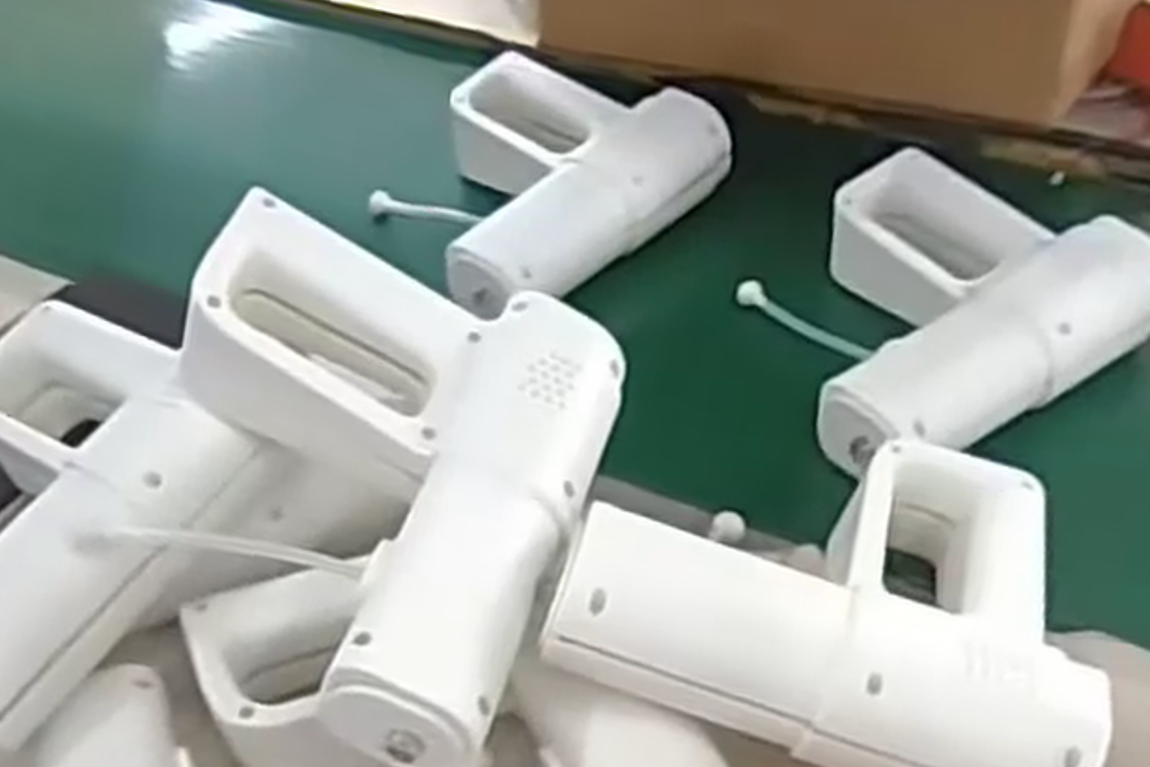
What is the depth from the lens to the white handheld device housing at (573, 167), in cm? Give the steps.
Edges: (462, 308), (686, 91)
Actual size across the view ≈ 20.1 cm
Size in pixels = √((686 - 462)² + (308 - 91)²) = 312 px
Focal length ≈ 1360 px
Depth = focal length × actual size / size in pixels = 1360 × 20.1 / 312 = 87.6 cm
